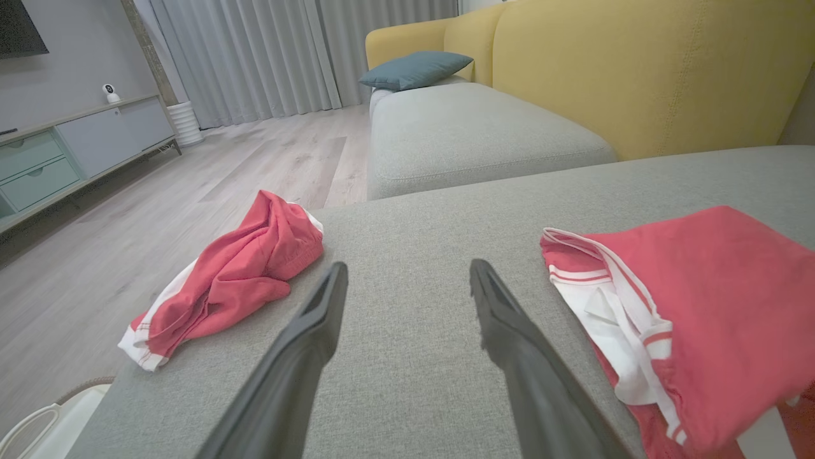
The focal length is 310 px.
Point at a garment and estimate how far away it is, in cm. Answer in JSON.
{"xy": [244, 266], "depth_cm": 28.9}
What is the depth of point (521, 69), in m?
1.20
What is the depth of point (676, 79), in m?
0.56
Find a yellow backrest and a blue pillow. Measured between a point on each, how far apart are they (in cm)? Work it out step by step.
Yellow backrest: pixel (675, 74), depth: about 56.2 cm
Blue pillow: pixel (411, 72), depth: about 159.6 cm
Gap across the image: about 74.5 cm
Depth gap = 159.6 - 56.2 = 103.4 cm
Distance = sqrt(gap across the image^2 + depth gap^2) = sqrt(74.5^2 + 103.4^2) = 127.4 cm
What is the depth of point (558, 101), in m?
0.95
